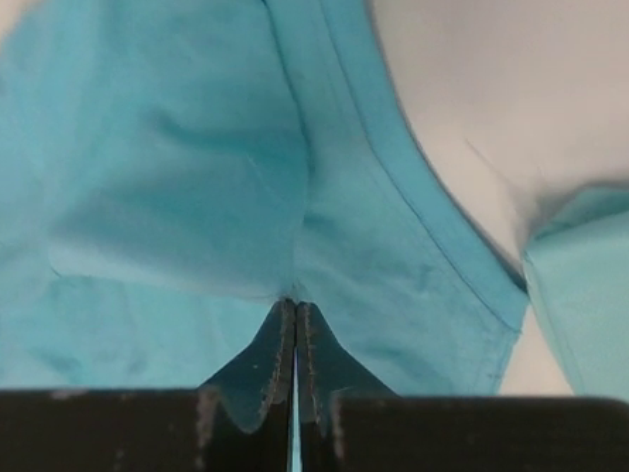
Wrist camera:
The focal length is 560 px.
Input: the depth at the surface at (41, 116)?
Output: approx. 28.1 centimeters
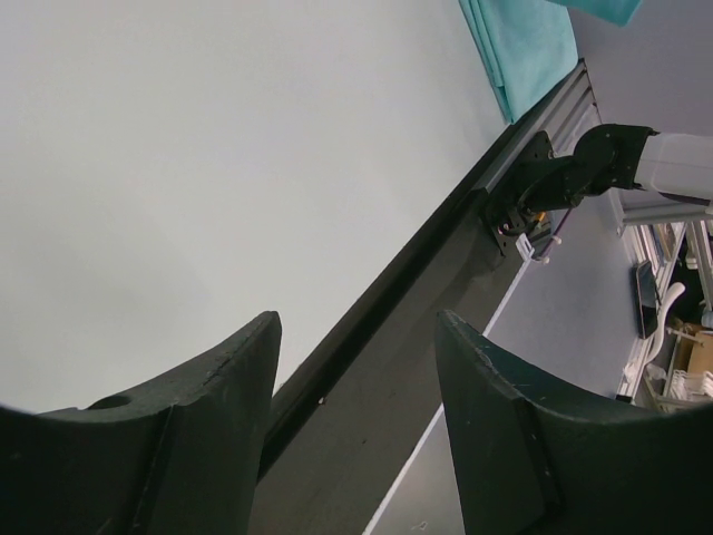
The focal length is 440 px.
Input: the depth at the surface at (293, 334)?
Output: approx. 33.5 centimeters
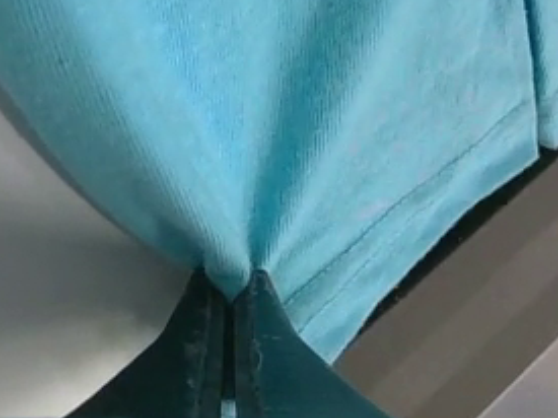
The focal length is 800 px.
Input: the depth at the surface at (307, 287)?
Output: approx. 16.5 centimeters
